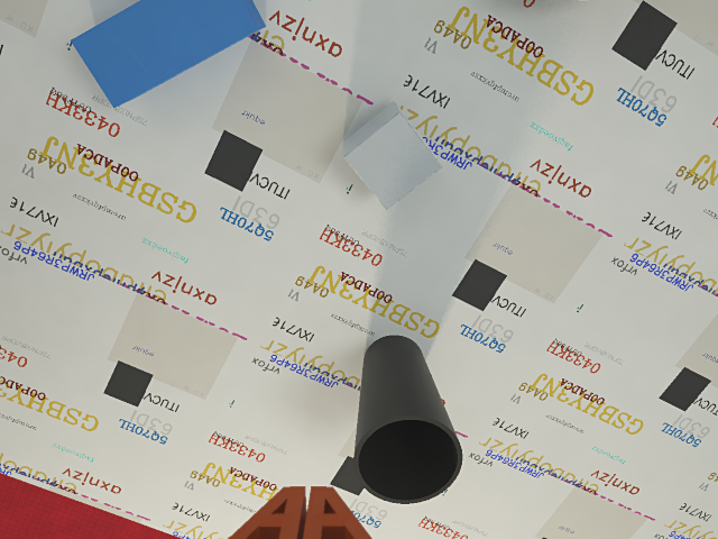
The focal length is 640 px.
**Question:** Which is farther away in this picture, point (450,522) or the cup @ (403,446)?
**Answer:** point (450,522)

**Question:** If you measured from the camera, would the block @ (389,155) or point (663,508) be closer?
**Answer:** block @ (389,155)

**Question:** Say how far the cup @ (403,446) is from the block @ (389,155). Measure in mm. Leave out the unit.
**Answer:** 195

